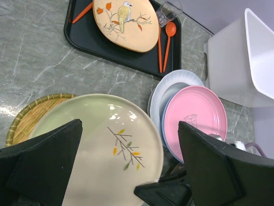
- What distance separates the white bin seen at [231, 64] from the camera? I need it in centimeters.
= 52.1
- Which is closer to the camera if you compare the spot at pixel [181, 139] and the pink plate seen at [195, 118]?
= spot at pixel [181, 139]
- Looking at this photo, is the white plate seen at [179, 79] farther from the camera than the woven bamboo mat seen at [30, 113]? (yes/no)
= Yes
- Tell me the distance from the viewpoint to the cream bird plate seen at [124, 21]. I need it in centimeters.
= 45.0
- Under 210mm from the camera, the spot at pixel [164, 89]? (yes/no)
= No
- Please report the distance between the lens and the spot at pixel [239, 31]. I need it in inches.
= 20.2
